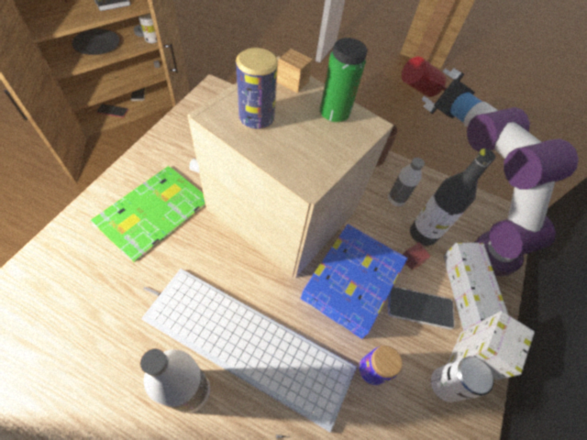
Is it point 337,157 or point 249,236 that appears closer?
point 337,157

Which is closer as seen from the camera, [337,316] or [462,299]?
[337,316]

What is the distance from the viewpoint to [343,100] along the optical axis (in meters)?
0.630

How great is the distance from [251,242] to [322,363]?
1.027 feet

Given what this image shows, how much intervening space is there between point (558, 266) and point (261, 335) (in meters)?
0.685

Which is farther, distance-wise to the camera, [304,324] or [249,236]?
[249,236]

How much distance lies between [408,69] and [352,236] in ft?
1.634

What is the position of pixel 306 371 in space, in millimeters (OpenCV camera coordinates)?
(26, 302, 712)

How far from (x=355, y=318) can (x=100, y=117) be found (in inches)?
73.15

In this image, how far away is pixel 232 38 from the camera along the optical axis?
2.477 meters

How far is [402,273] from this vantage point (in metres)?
0.865

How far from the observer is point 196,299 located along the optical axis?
0.768 metres

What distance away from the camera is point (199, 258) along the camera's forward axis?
0.835 m

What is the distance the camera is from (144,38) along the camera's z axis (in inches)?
70.14

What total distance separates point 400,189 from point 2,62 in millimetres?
1383

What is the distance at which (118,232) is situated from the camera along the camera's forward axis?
2.759 feet

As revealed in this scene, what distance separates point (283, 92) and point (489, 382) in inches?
25.92

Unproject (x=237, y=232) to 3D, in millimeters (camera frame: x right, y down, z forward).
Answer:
(-138, 30, 876)

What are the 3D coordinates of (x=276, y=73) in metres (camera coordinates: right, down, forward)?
(-0.027, -0.234, 0.574)

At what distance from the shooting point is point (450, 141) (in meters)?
2.139

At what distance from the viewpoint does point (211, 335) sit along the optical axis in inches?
28.77
